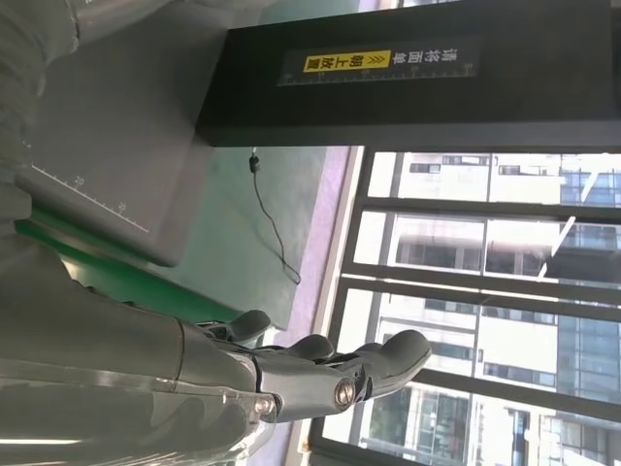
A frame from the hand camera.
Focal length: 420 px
Which one is less deep in the scene, pixel (553, 398) or pixel (520, 255)?
Pixel (553, 398)
Please determine how far apart pixel (520, 255) and pixel (393, 261) are. A rough figure will do.
~0.6m
Tell me the distance from the viewpoint to pixel (186, 174). A rough figure will do.
~0.4m
what depth is pixel (375, 261) at
A rough figure will do.
~2.3m
So how far away from us is pixel (550, 389) in this picture? A rough figure will do.
~1.8m
Which sits in front relative to the camera, pixel (597, 358) or pixel (393, 261)?
Pixel (597, 358)
I'm wondering how far pixel (186, 174) is from pixel (553, 398). A rough figure will do.
~1.9m
